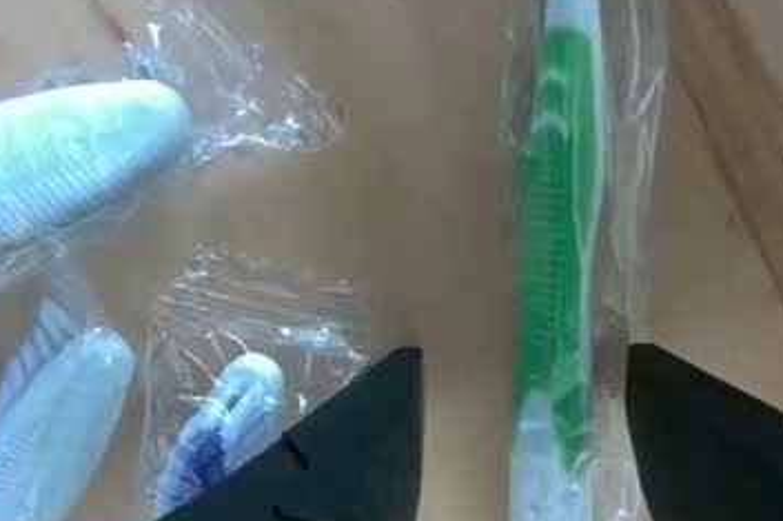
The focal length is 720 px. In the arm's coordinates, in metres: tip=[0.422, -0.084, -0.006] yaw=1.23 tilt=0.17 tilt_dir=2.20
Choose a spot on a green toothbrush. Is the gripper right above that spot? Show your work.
Green toothbrush: pixel (548, 244)
Where the gripper would land: (542, 380)
Offset right in the picture ≈ -0.002 m
Offset up in the picture ≈ 0.023 m
Picture right, in the arm's axes = (cos(yaw), sin(yaw)) = (cos(1.23), sin(1.23)) = (0.334, 0.942)
Picture up, in the arm's axes = (-sin(yaw), cos(yaw)) = (-0.942, 0.334)
Move = offset right × picture right + offset up × picture up = -0.002 × (0.334, 0.942) + 0.023 × (-0.942, 0.334) = (-0.022, 0.006) m
New position = tip + move = (0.422, -0.084) + (-0.022, 0.006) = (0.400, -0.078) m
Distance to move = √((-0.022)² + 0.006²) = 0.023 m
Lined up (within 0.02 m)? 0.023 ≥ 0.02, so no
